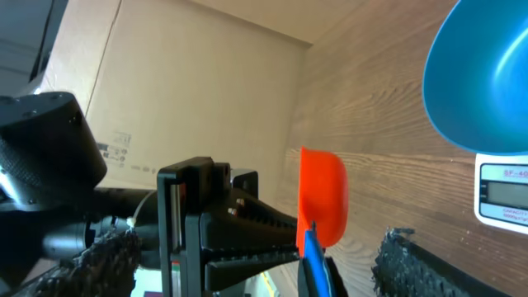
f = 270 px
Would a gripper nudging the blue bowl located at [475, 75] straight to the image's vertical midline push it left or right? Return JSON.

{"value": "left"}

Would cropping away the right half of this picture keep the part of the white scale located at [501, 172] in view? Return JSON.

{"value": "no"}

